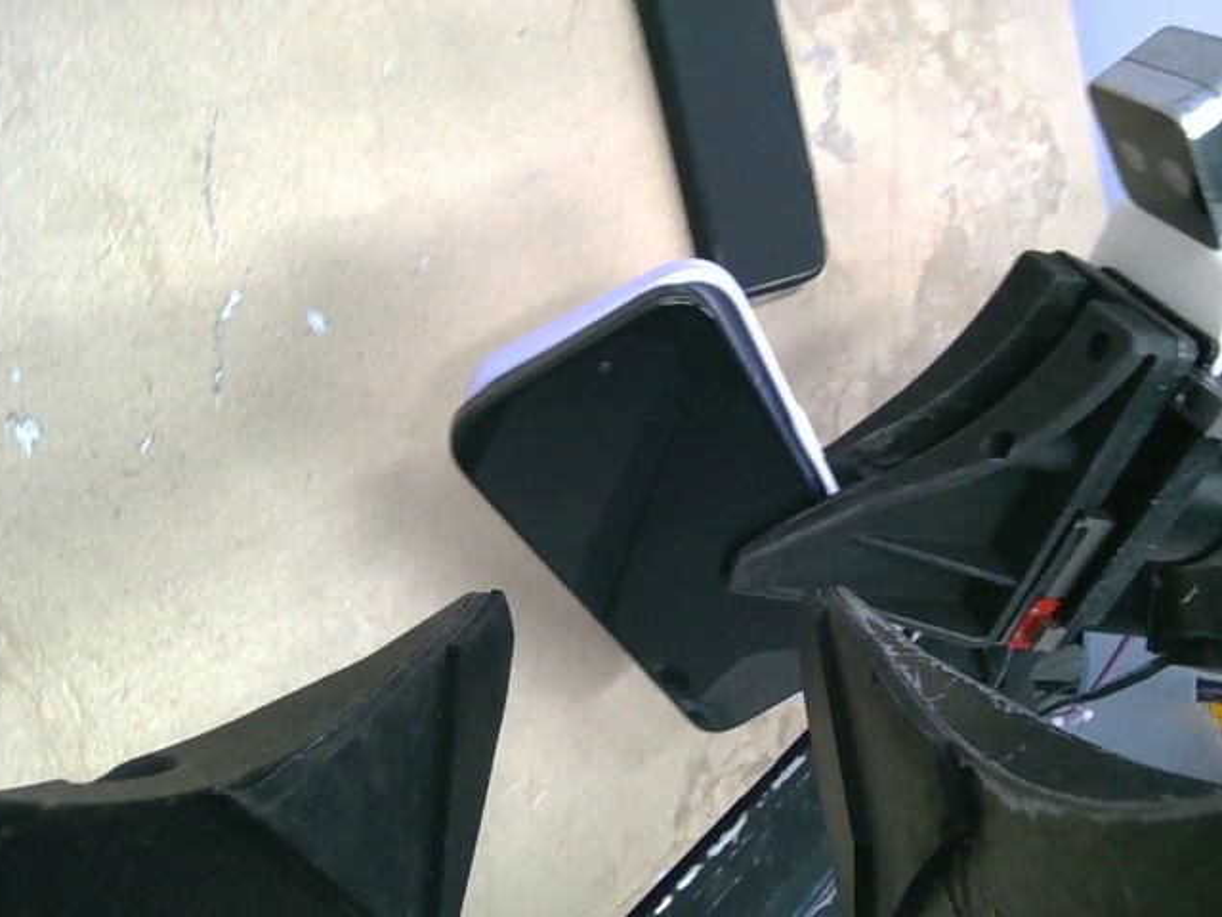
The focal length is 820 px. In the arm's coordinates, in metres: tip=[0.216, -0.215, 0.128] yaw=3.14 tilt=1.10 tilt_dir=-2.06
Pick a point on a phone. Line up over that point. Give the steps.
Phone: pixel (636, 444)
Spot straight below the gripper: (381, 574)
Offset right in the picture ≈ 0.030 m
Offset up in the picture ≈ 0.034 m
Picture right, in the arm's axes = (cos(yaw), sin(yaw)) = (cos(3.14), sin(3.14)) = (-1.000, 0.002)
Picture up, in the arm's axes = (-sin(yaw), cos(yaw)) = (-0.002, -1.000)
Move = offset right * picture right + offset up * picture up = 0.030 * (-1.000, 0.002) + 0.034 * (-0.002, -1.000) = (-0.030, -0.034) m
Target = tip + move = (0.216, -0.215) + (-0.030, -0.034) = (0.186, -0.249) m
Distance to move = sqrt((-0.030)^2 + (-0.034)^2) = 0.045 m
Lined up already (within 0.02 m)? 0.045 >= 0.02, so no
